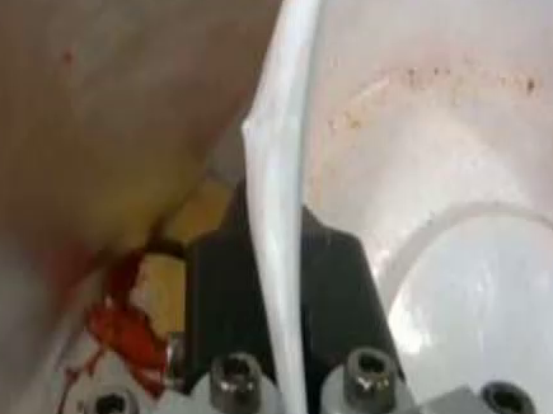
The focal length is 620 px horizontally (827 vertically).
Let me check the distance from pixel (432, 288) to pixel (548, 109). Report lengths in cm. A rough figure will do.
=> Approx. 6 centimetres
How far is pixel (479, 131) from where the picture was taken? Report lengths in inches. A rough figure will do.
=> Approx. 8 inches
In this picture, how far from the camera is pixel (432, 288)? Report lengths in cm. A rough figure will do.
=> Approx. 18 centimetres
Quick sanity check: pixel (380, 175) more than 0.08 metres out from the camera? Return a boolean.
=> True
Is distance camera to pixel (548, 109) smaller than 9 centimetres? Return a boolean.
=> False
